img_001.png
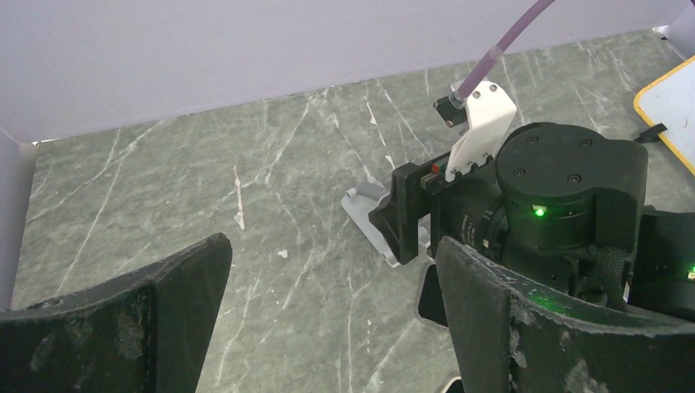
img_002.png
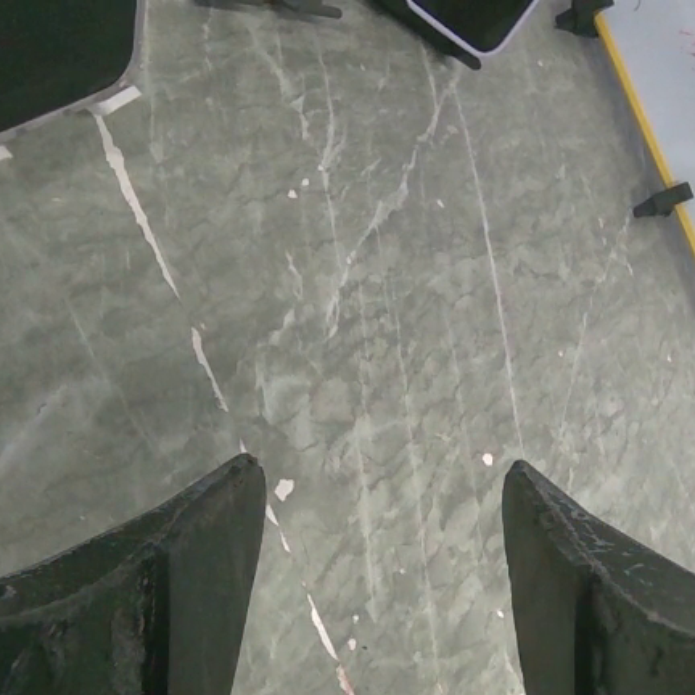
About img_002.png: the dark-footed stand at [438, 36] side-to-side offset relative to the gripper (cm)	right by 1.8
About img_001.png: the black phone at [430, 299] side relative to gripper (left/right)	right
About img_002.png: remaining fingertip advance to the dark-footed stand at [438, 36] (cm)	29.4
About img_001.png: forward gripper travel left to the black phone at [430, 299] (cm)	9.2
